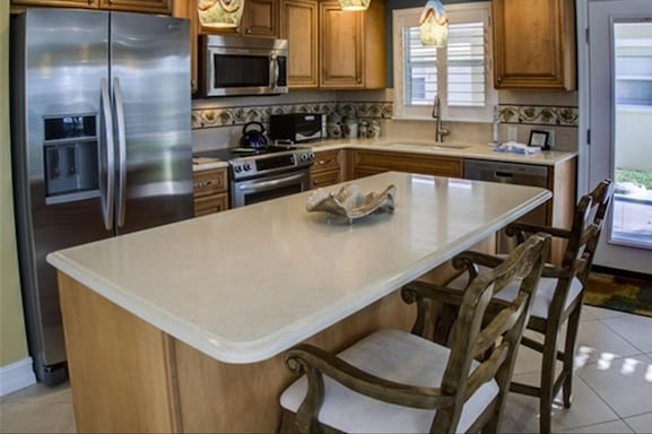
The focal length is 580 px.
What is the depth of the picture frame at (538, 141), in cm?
463.7
